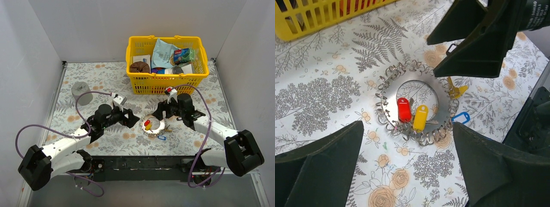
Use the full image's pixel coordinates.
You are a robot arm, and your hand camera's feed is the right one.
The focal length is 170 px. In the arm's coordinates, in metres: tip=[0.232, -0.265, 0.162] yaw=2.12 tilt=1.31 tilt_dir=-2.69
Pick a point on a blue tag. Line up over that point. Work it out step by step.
Blue tag: pixel (460, 116)
Going straight down, the gripper lands at: (377, 149)
Gap right in the image ~ 0.162 m
Gap up in the image ~ 0.073 m
Image right, in the arm's axes = (cos(yaw), sin(yaw)) = (cos(2.12), sin(2.12)) = (-0.522, 0.853)
Image up, in the arm's axes = (-sin(yaw), cos(yaw)) = (-0.853, -0.522)
Move = gap right * image right + gap up * image up = 0.162 * (-0.522, 0.853) + 0.073 * (-0.853, -0.522) = (-0.147, 0.100) m
Target = tip + move = (0.232, -0.265) + (-0.147, 0.100) = (0.085, -0.165) m
Length of the move = sqrt((-0.147)**2 + 0.100**2) = 0.178 m
Lined up to begin with (within 0.02 m)? 0.178 >= 0.02, so no
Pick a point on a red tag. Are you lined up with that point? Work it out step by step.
Red tag: pixel (403, 110)
Going straight down, the gripper lands at: (377, 149)
Gap right in the image ~ 0.038 m
Gap up in the image ~ 0.069 m
Image right, in the arm's axes = (cos(yaw), sin(yaw)) = (cos(2.12), sin(2.12)) = (-0.522, 0.853)
Image up, in the arm's axes = (-sin(yaw), cos(yaw)) = (-0.853, -0.522)
Move = gap right * image right + gap up * image up = 0.038 * (-0.522, 0.853) + 0.069 * (-0.853, -0.522) = (-0.079, -0.004) m
Target = tip + move = (0.232, -0.265) + (-0.079, -0.004) = (0.153, -0.269) m
Length of the move = sqrt((-0.079)**2 + (-0.004)**2) = 0.079 m
Lined up (within 0.02 m)? 0.079 >= 0.02, so no
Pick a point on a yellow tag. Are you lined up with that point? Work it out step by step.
Yellow tag: pixel (420, 118)
Going straight down, the gripper lands at: (377, 149)
Gap right in the image ~ 0.065 m
Gap up in the image ~ 0.053 m
Image right, in the arm's axes = (cos(yaw), sin(yaw)) = (cos(2.12), sin(2.12)) = (-0.522, 0.853)
Image up, in the arm's axes = (-sin(yaw), cos(yaw)) = (-0.853, -0.522)
Move = gap right * image right + gap up * image up = 0.065 * (-0.522, 0.853) + 0.053 * (-0.853, -0.522) = (-0.079, 0.028) m
Target = tip + move = (0.232, -0.265) + (-0.079, 0.028) = (0.153, -0.237) m
Length of the move = sqrt((-0.079)**2 + 0.028**2) = 0.084 m
Lined up (within 0.02 m)? 0.084 >= 0.02, so no
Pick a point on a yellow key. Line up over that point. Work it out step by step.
Yellow key: pixel (458, 90)
Going straight down, the gripper lands at: (377, 149)
Gap right in the image ~ 0.148 m
Gap up in the image ~ 0.121 m
Image right, in the arm's axes = (cos(yaw), sin(yaw)) = (cos(2.12), sin(2.12)) = (-0.522, 0.853)
Image up, in the arm's axes = (-sin(yaw), cos(yaw)) = (-0.853, -0.522)
Move = gap right * image right + gap up * image up = 0.148 * (-0.522, 0.853) + 0.121 * (-0.853, -0.522) = (-0.180, 0.063) m
Target = tip + move = (0.232, -0.265) + (-0.180, 0.063) = (0.052, -0.202) m
Length of the move = sqrt((-0.180)**2 + 0.063**2) = 0.191 m
Lined up to begin with (within 0.02 m)? 0.191 >= 0.02, so no
